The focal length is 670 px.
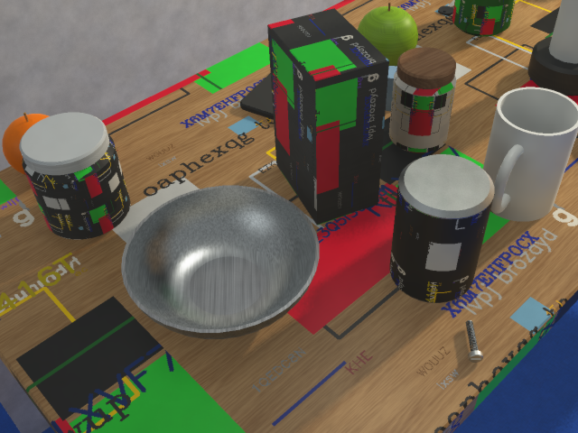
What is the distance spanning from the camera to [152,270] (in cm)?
58.4

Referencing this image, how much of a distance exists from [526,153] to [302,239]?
0.210m

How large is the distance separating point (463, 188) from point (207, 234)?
0.241 m

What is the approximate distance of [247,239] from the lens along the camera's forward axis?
0.619 meters

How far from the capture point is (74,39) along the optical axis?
103.9 cm

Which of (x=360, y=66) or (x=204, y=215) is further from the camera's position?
(x=204, y=215)

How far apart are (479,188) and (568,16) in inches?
13.44

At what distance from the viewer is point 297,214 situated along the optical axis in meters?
0.590

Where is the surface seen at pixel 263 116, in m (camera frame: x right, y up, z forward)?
(-0.030, 0.115, 0.769)

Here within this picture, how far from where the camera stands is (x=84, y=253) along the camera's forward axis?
0.627 meters

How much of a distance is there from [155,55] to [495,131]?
0.731 metres

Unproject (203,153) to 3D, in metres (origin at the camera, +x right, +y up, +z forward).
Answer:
(-0.093, 0.068, 0.725)

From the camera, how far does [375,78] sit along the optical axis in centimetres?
55.0

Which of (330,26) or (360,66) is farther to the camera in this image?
(330,26)

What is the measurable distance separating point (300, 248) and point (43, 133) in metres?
0.252

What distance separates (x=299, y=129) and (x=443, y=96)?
0.529ft

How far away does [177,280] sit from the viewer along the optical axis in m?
0.593

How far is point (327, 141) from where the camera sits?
574 millimetres

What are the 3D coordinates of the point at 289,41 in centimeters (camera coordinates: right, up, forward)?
(0.0, 15.0, 56.9)

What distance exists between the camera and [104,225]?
630 millimetres
